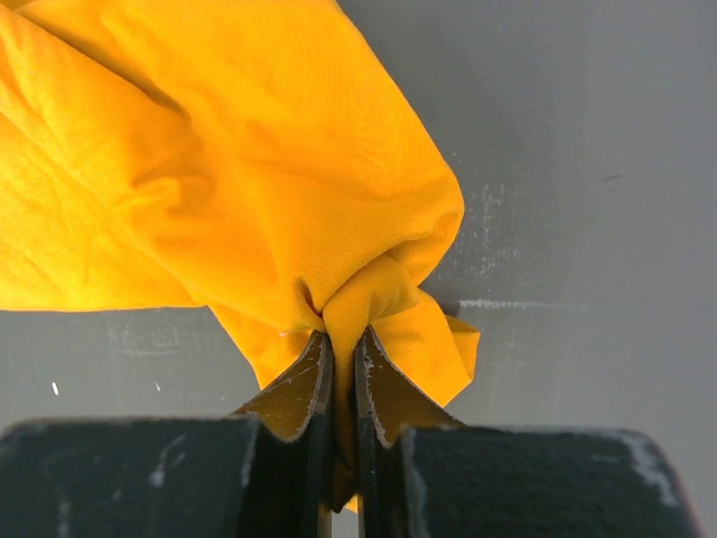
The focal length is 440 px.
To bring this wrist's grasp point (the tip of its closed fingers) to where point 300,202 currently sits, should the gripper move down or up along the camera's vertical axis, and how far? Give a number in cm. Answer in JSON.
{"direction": "up", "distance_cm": 4.5}

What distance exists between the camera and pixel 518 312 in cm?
22.9

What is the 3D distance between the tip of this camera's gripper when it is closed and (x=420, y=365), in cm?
4.3

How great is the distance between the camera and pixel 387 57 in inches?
7.90

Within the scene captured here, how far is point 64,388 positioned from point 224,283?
0.163 m

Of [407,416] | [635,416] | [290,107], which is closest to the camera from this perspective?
[407,416]

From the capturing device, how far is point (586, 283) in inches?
8.77

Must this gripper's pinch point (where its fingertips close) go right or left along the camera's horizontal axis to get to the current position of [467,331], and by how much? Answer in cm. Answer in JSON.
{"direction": "right", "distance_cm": 5.9}

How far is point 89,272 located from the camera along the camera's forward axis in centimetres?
20.6

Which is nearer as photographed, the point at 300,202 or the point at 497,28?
the point at 300,202

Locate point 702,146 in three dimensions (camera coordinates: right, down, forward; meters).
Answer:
(0.162, -0.059, 0.204)

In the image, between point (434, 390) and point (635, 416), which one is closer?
point (434, 390)

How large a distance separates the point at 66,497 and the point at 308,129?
0.151 m

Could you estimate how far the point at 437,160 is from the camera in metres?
0.161

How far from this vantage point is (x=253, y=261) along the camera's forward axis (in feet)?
0.543

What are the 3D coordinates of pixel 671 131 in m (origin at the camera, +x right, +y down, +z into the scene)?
(0.146, -0.066, 0.203)

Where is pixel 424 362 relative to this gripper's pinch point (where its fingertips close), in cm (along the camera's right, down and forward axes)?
(3.0, 1.6, 2.8)

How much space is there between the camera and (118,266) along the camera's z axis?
20.6cm

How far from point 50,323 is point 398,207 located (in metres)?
0.213

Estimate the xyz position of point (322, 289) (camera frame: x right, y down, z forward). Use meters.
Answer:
(-0.011, 0.005, 0.133)

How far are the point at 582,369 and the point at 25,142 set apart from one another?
0.290m

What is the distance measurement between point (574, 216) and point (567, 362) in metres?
0.078

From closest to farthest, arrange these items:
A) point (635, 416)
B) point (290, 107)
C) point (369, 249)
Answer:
1. point (369, 249)
2. point (290, 107)
3. point (635, 416)

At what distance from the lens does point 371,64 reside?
0.161 meters

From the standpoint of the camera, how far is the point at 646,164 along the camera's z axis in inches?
8.14

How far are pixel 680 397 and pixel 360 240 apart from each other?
214 millimetres
